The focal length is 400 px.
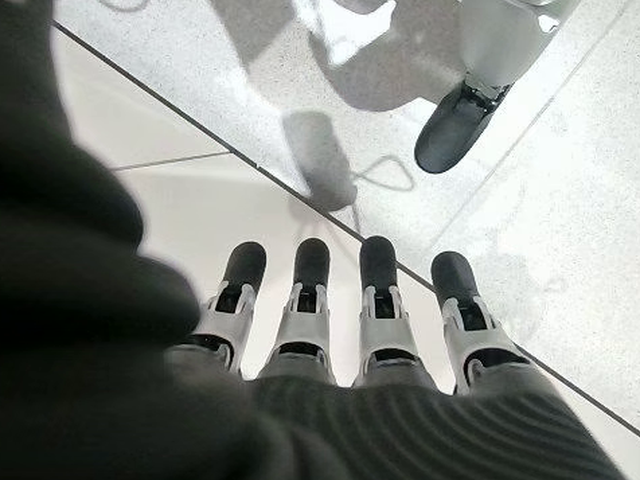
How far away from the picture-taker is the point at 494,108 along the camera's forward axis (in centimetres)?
52.6

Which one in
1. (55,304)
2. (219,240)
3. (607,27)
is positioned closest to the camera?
(55,304)

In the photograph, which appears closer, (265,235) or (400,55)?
(265,235)

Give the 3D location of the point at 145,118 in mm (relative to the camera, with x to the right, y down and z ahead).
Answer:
(-198, -137, 461)

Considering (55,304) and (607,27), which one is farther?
(607,27)

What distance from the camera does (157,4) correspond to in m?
0.58

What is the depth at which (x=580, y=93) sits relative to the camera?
53.6 centimetres

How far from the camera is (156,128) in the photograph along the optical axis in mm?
458

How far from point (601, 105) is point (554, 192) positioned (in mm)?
120

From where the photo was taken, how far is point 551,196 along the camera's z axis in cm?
57.0

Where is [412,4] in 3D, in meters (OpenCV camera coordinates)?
(0.117, -0.297, 0.526)

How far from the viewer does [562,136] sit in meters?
0.55

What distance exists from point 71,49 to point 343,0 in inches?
14.07

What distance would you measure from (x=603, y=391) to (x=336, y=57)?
0.62 metres

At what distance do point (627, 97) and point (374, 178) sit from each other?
0.33 m

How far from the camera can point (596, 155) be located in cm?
54.9

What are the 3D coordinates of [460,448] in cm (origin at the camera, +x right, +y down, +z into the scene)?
(2.1, 3.2, 6.0)

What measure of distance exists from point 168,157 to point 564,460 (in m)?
0.42

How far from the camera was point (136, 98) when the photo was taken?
19.53 inches

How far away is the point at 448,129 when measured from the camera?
1.737ft

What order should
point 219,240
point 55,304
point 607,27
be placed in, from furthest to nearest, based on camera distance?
point 607,27, point 219,240, point 55,304

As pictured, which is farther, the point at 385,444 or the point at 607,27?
the point at 607,27

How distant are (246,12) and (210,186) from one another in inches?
11.44
